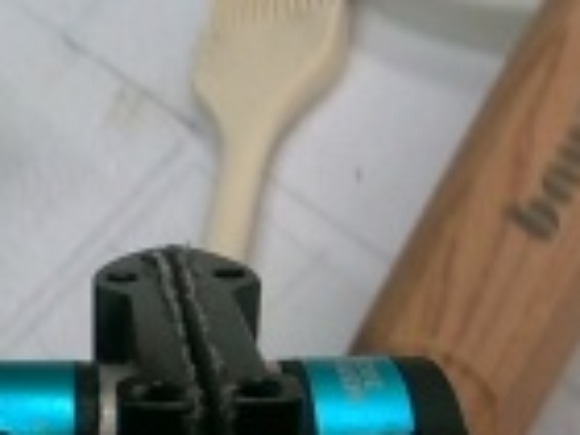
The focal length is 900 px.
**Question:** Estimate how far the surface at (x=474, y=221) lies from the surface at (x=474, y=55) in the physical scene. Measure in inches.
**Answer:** 2.3 in

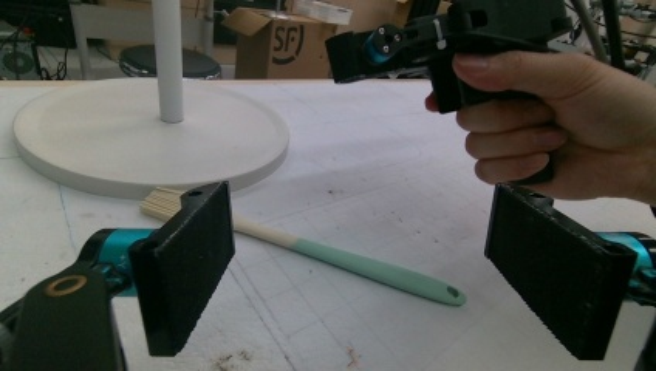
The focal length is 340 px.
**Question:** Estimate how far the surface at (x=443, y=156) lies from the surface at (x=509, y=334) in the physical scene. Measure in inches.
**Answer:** 9.0 in

